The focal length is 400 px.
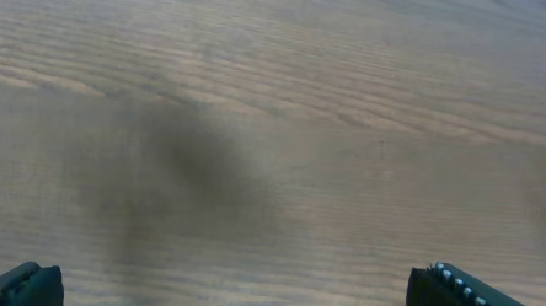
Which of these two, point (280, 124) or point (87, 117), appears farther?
point (280, 124)

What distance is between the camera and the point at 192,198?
1.151 ft

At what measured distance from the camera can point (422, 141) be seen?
45.6cm

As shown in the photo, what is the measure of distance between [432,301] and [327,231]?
278 millimetres

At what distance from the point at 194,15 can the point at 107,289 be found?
0.302 m

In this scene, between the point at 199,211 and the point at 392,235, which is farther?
the point at 392,235

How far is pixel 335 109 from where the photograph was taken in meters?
0.442

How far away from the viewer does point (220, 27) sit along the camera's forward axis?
0.448 metres

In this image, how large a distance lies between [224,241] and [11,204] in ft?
0.576

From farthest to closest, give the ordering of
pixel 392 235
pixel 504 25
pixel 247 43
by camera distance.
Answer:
pixel 504 25 → pixel 247 43 → pixel 392 235

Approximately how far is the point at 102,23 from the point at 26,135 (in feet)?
0.481

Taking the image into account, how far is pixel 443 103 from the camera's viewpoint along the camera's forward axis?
0.493m

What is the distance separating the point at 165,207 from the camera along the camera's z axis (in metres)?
0.340

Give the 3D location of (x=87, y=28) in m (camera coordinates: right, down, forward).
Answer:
(-0.193, -0.129, 0.397)

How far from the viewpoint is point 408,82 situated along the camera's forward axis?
1.617ft

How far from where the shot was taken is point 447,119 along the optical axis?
0.483 metres

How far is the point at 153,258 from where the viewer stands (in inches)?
12.54

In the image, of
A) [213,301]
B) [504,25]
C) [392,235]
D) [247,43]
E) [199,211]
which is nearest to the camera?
[213,301]

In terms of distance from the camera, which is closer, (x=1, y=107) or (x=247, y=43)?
(x=1, y=107)

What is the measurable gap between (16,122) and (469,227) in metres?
0.446

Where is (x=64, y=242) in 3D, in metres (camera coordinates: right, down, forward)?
(-0.165, 0.071, 0.303)

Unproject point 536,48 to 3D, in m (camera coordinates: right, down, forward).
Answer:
(0.375, -0.150, 0.598)

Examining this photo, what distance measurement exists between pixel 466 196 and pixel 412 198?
6.7 cm
